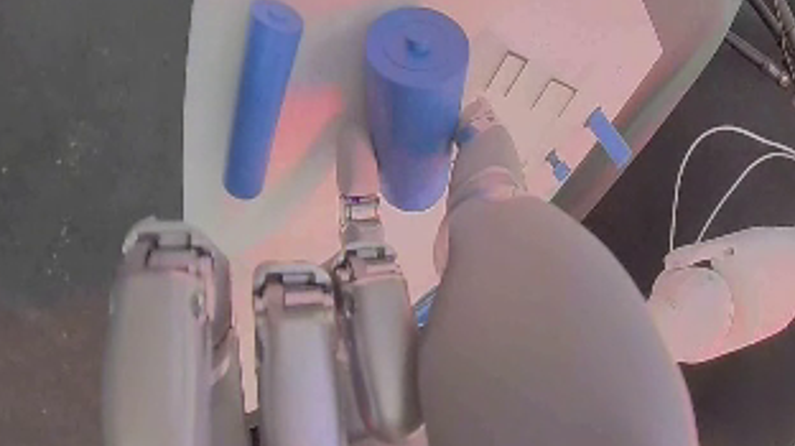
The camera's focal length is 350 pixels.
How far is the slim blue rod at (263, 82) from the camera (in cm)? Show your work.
True size ≈ 5.0 cm
Endpoints: (240, 198), (279, 3)
Size in the image = √((279 - 240)² + (198 - 3)²) = 199 px
Distance = focal length × true size / size in the image = 350 × 5.0 / 199 = 8.8 cm
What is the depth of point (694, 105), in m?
0.605
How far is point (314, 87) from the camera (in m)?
0.109
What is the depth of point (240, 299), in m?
0.160
